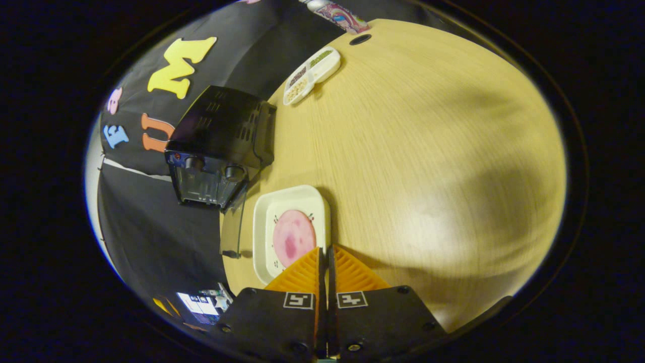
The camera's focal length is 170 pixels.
farther one between the spot at pixel 310,147 and the spot at pixel 327,243: The spot at pixel 310,147.
d(the spot at pixel 324,100, the spot at pixel 310,147): 8.6 centimeters.
closer one (the spot at pixel 245,130, the spot at pixel 324,100): The spot at pixel 324,100.
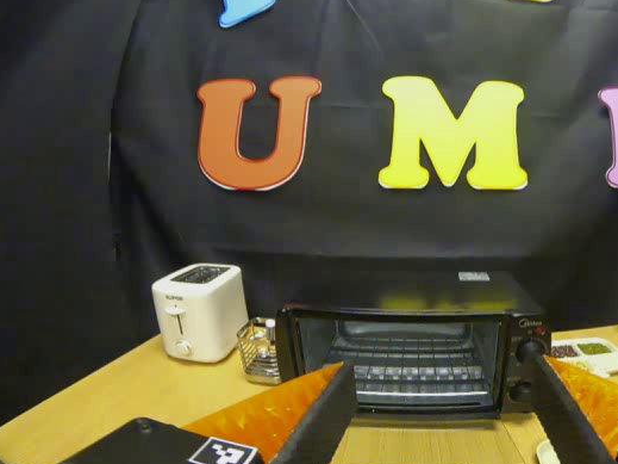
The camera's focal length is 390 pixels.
farther one between the spot at pixel 529,209 and the spot at pixel 244,165: The spot at pixel 244,165.
d(the spot at pixel 245,257, the spot at pixel 293,45): 53.9 centimeters.
closer one (the spot at pixel 534,147, the spot at pixel 293,45): The spot at pixel 534,147.
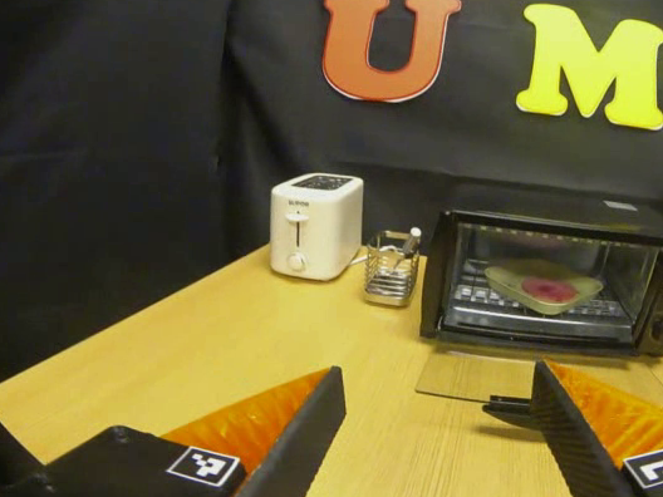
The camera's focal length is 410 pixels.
farther one between the spot at pixel 270,15 and the spot at pixel 624,328: The spot at pixel 270,15.
d(the spot at pixel 520,187, the spot at pixel 624,328): 39.9 centimeters.
closer one (the spot at pixel 165,304, the spot at pixel 553,161): The spot at pixel 165,304.
